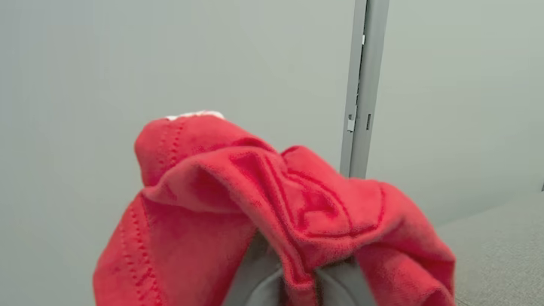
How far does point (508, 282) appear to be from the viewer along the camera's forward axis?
1.480ft

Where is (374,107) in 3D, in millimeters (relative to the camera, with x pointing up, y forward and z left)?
(98, 795, -222)

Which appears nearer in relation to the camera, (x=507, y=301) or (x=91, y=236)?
(x=507, y=301)

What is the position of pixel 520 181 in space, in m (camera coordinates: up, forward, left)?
(-0.093, 1.196, -0.845)

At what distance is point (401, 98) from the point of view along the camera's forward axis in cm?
82.9

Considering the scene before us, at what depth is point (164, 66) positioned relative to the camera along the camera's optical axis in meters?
0.592

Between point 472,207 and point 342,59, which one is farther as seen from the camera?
point 472,207

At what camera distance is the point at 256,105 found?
0.678m

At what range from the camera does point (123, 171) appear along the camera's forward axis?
1.995 feet

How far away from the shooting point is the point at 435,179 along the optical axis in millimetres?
966

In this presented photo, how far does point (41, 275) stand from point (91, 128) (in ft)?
0.849

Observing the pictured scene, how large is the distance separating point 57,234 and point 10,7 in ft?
1.086

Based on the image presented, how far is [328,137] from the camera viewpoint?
77.4 cm

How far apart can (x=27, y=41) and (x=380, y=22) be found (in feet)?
1.947

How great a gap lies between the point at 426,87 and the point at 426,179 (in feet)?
0.806

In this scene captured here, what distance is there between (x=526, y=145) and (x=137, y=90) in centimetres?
117.4

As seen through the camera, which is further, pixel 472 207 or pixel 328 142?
pixel 472 207

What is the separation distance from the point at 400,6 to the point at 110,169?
623mm

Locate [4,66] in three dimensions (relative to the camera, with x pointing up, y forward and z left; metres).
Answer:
(0.111, 0.490, 0.343)

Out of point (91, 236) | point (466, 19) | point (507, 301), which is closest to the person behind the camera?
point (507, 301)

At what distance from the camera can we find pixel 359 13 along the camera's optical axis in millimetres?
723

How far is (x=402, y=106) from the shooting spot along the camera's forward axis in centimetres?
83.8

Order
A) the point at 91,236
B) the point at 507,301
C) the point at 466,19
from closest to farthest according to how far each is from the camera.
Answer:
the point at 507,301, the point at 91,236, the point at 466,19
